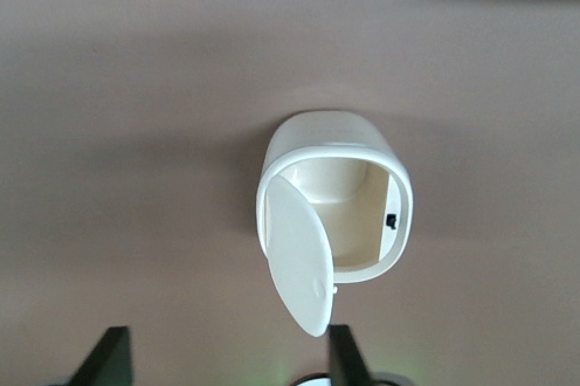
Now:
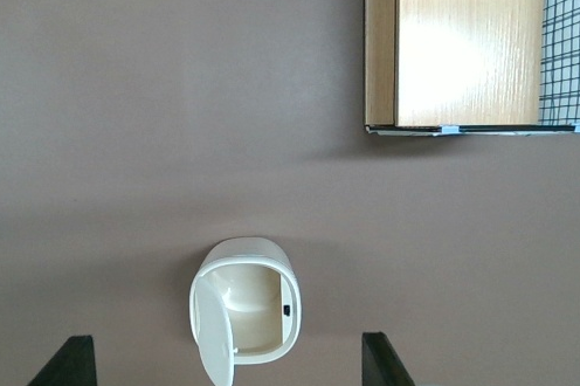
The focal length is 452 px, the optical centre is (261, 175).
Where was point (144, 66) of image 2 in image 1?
out of view
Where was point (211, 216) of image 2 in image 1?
[280, 80]
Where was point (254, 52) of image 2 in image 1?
out of view
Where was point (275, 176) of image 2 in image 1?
[378, 23]
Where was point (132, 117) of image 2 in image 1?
out of view
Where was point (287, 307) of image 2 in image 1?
[392, 216]
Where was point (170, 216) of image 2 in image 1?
[224, 78]
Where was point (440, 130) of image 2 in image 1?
out of view
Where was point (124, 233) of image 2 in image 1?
[162, 98]
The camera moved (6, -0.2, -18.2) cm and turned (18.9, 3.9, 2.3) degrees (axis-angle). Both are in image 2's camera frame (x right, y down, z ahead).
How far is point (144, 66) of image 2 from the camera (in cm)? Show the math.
Match in image 1: out of view, so can't triangulate
Depth: about 63.9 cm
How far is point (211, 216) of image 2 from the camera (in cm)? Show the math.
Match in image 1: (280, 80)
Lens distortion: small
Corrected for the turn = (280, 80) rotated by (-18.9, -3.9, -2.3) degrees = (248, 231)
Parallax in x = 248 - 211 = 37 px
Pixels from centre = 248 - 261 = -13 px
Depth = (focal length * move right - pixels from centre * move ahead) / parallax = (452 * 6 - (-13) * (-18.2)) / 37 = (2712 - 236.6) / 37 = 2475.4 / 37 = 66.9 cm
